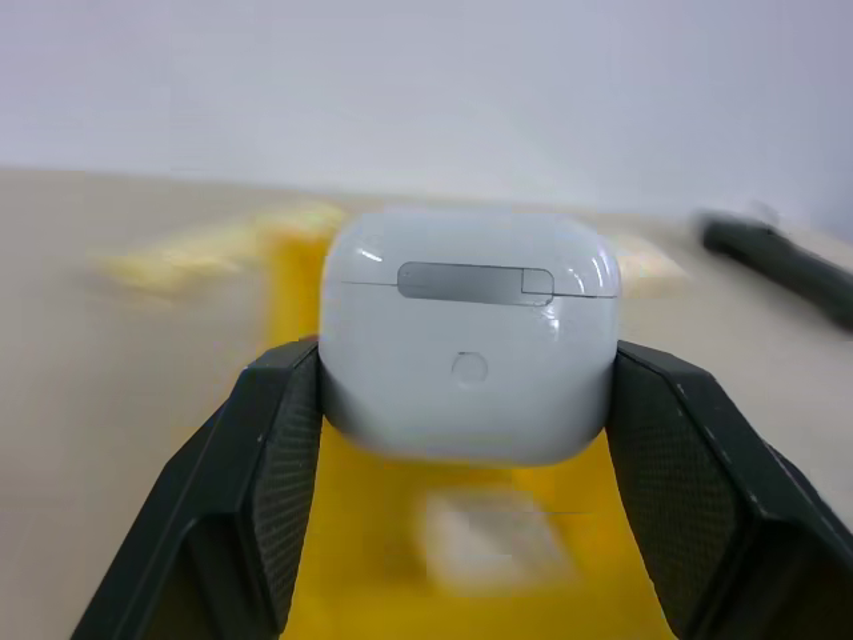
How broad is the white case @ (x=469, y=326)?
My estimate is 50 millimeters.
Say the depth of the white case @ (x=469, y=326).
About 86 millimeters.
